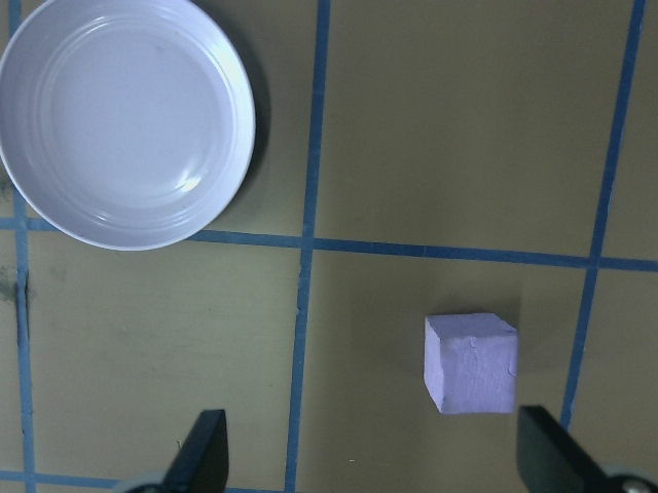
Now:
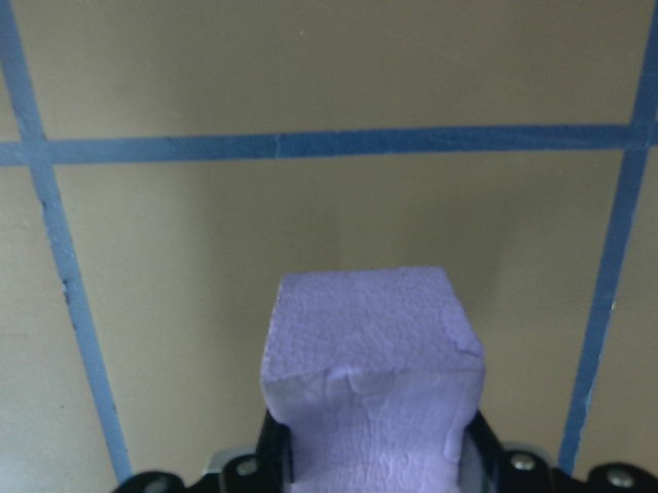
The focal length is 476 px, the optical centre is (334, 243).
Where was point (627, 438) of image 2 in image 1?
[601, 435]
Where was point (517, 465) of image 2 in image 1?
on the gripper
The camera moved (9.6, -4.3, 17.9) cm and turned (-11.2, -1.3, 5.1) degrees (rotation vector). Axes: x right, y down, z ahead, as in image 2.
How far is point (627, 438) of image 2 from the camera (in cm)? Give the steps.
Match in image 1: (601, 435)
Lens distortion: small
Without the rotation = (601, 435) rotated by (11.2, 1.3, -5.1) degrees = (612, 312)
Parallax in y = 312 − 438 = -126 px
Pixels from centre = 312 − 243 = 69 px
Depth = (focal length × move down − pixels from centre × move ahead) / parallax = (476 × (-4.3) − 69 × 17.9) / (-126) = (-2046.8 − 1235.1) / (-126) = -3281.9 / (-126) = 26.0 cm
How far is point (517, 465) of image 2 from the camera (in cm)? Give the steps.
Match in image 1: it moves with the camera, so can't triangulate
Estimated depth ≈ 10.9 cm
